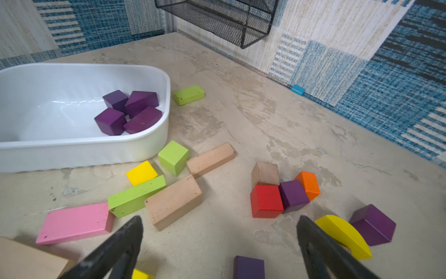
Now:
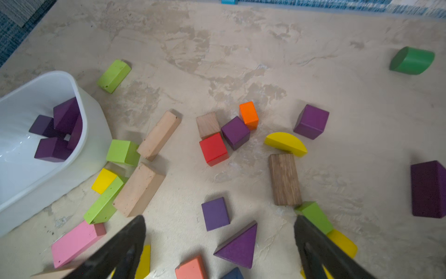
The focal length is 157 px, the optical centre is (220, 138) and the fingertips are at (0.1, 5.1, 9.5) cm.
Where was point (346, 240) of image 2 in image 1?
out of view
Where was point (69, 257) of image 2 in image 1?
[58, 238]
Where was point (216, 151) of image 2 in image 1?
[271, 203]
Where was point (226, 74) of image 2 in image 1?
[285, 140]
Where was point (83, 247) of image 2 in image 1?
[81, 234]
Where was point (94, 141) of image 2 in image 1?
[158, 134]
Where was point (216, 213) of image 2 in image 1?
[253, 277]
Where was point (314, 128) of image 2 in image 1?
[381, 234]
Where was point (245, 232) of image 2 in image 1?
out of view
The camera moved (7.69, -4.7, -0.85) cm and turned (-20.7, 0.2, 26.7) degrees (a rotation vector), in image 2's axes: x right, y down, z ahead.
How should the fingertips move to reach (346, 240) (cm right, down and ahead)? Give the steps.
Same point in image 1: out of view, so can't triangulate
Depth ≈ 15.9 cm
Right of the camera ≈ 12.8 cm
Down from the camera ≈ 9.6 cm
Offset = (right, down, depth) - fingertips = (12.8, 9.6, 15.9) - (0.1, 5.1, 9.5) = (12.7, 4.5, 6.4) cm
Would the fingertips close on that exact spot? no
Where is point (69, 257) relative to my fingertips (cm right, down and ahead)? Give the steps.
Same point in image 1: (58, 238)
Lens distortion: small
Without the rotation = (58, 238) rotated by (20.7, -0.2, -26.7) degrees = (127, 220)
Shift in x = 127 - 69 = 58 px
Pixels from centre = 127 - 220 = -93 px
Depth = (focal length · move right - pixels from centre · move ahead) / shift = (157 · 7.69 - (-93) · (-0.85)) / 58 = (1207.33 - 79.05) / 58 = 1128.28 / 58 = 19.5 cm
Right of the camera ≈ -18.9 cm
Down from the camera ≈ 13.8 cm
Offset = (right, down, depth) - fingertips = (-18.9, 13.8, 19.5) - (0.1, 5.1, 9.5) = (-19.0, 8.7, 10.0) cm
Would the fingertips close on that exact spot? no
